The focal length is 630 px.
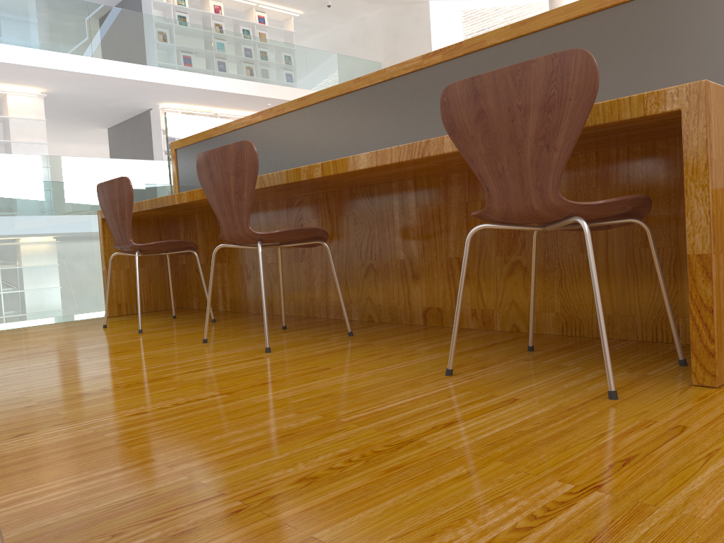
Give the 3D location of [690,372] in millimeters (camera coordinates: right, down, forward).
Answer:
(726, 224, 1386)

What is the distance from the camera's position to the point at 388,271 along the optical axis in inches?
99.3

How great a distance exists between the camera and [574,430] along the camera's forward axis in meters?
1.04

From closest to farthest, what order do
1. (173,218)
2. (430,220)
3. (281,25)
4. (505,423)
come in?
(505,423) → (430,220) → (173,218) → (281,25)

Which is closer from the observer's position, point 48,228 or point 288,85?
point 48,228

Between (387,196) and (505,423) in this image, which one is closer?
(505,423)

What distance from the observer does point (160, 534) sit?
0.75 metres

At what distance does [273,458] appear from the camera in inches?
39.2

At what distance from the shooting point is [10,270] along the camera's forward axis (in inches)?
127

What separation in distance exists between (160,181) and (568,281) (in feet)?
26.1

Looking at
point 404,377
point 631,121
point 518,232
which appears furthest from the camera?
point 518,232

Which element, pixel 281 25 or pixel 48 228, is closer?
pixel 48 228

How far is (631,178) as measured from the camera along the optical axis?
1.78m

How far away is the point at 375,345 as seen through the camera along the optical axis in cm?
202

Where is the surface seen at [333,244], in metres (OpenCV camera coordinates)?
(-0.13, -0.12, 2.76)

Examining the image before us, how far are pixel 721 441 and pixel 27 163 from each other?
8437 millimetres

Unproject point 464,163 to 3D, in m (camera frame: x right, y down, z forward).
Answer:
(0.32, -0.34, 1.95)

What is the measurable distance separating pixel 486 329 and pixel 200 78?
8.21 m

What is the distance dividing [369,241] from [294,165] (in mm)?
660

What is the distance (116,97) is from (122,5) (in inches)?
94.8

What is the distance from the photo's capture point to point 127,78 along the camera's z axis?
853 cm

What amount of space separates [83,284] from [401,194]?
2.04 m

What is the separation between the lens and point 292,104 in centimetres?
296
